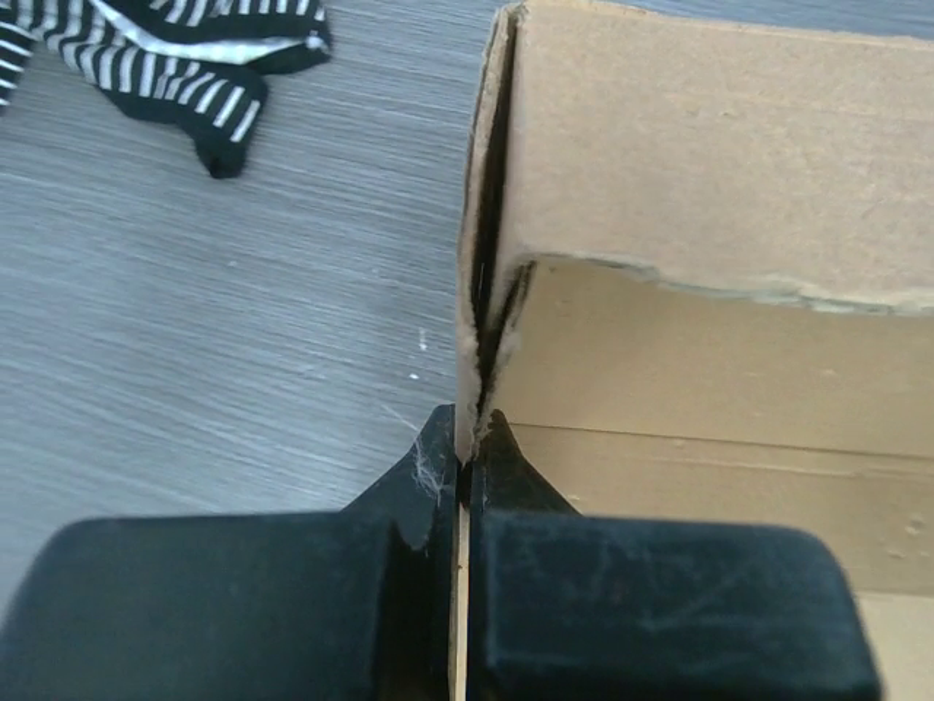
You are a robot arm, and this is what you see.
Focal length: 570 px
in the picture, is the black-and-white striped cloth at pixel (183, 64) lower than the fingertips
No.

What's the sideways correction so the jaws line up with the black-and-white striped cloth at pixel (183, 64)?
13.5cm to the left.

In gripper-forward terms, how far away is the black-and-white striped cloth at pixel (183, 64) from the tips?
About 19.6cm.

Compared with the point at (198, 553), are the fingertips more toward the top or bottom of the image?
Top.

